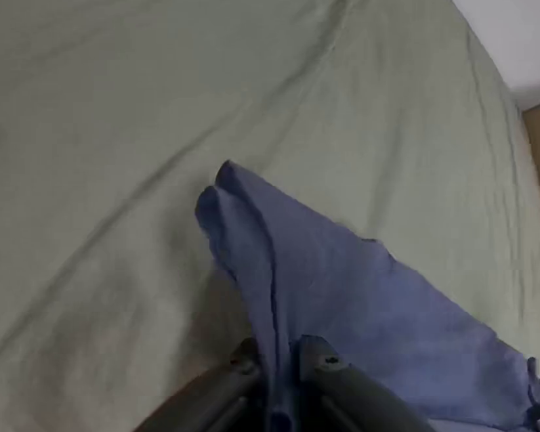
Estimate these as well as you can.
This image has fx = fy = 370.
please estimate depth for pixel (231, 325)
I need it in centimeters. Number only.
16.6
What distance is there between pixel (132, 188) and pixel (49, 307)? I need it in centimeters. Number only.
6.0
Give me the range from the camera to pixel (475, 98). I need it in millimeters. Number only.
617
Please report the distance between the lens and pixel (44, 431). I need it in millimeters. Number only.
101
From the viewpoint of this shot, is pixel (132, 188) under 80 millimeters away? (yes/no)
No.
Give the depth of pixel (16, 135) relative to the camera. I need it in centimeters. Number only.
12.2
